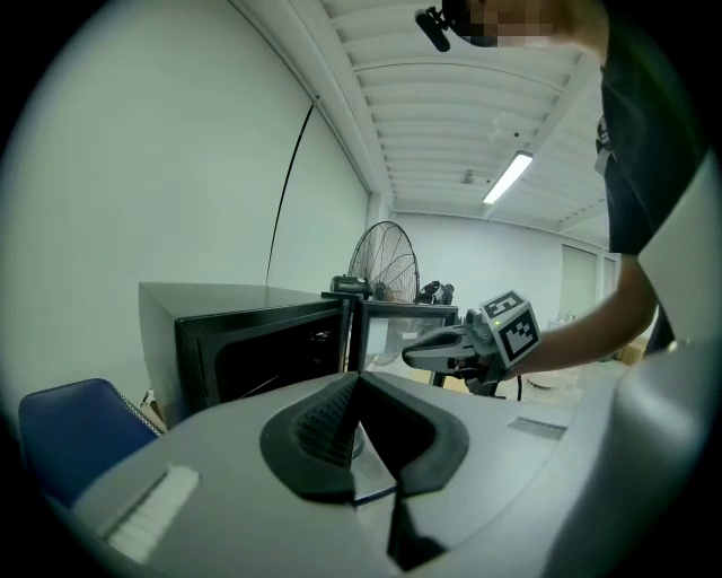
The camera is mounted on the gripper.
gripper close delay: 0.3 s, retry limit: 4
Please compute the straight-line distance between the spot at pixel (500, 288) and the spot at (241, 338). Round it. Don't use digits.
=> Four hundred thirty-six centimetres.
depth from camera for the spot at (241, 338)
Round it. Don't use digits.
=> Fifteen centimetres.
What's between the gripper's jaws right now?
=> It seems to be gripping a clear, thin-looking object between its black fingertips.
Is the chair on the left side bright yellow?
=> No, the chair on the left is dark blue.
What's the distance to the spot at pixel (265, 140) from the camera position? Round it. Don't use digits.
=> Seventy-three centimetres.
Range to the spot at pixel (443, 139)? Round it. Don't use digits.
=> One hundred fifty-seven centimetres.
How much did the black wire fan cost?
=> Can't tell from a photo.
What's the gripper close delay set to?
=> The gripper close delay is set to 0.3 s.
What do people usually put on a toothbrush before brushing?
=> Toothpaste.
